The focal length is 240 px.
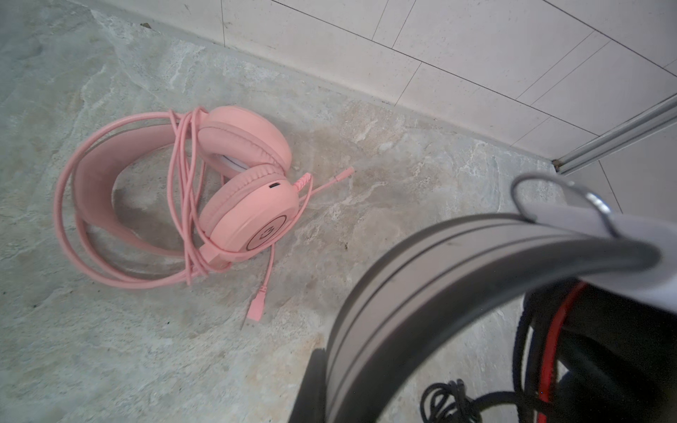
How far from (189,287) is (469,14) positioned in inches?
20.25

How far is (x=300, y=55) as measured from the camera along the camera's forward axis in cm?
41.7

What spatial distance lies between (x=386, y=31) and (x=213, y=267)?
41.3 centimetres

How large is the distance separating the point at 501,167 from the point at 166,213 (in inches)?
23.70

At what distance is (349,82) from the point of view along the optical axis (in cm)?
45.3

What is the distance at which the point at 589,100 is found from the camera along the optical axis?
0.45 metres

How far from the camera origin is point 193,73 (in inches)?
13.79

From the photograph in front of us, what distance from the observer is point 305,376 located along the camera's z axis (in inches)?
3.15

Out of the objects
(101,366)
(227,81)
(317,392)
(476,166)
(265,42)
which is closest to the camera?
(317,392)

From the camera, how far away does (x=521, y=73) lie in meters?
0.42

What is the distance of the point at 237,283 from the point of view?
27.0 centimetres

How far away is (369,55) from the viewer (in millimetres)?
411

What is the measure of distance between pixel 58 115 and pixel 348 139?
368 mm

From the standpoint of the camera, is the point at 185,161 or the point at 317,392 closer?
the point at 317,392

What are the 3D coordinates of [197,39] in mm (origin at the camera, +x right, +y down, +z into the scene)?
(-209, -281, 382)

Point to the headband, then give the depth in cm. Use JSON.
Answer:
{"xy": [439, 274], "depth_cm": 5.7}

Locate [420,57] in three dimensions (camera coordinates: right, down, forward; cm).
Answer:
(16.1, -27.0, 40.8)

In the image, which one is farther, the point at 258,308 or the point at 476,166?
the point at 476,166

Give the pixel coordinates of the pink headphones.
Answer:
[219, 190]
